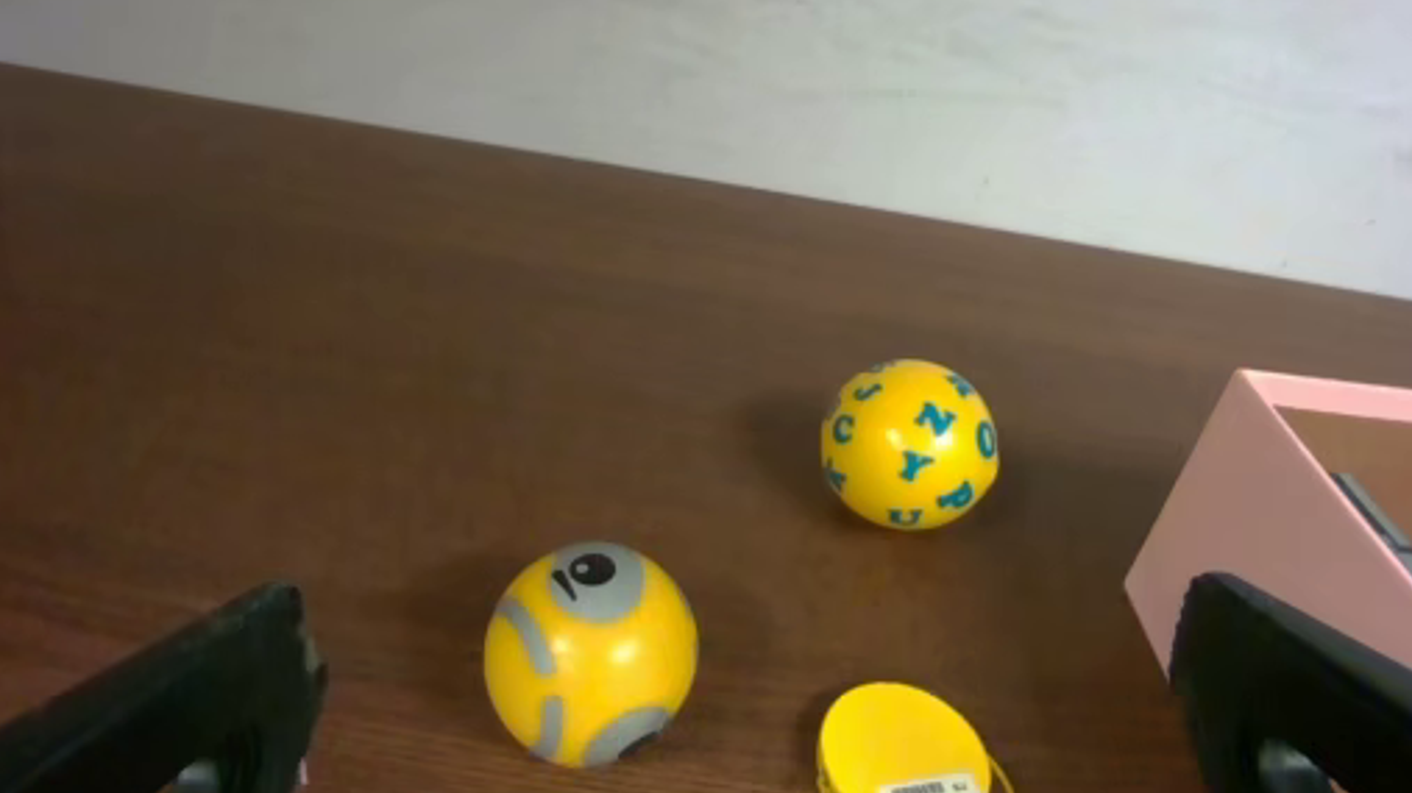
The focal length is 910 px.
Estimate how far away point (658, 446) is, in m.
0.377
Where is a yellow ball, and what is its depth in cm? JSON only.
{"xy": [594, 624], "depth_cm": 22.7}
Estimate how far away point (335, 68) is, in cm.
59.8
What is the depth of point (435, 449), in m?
0.355
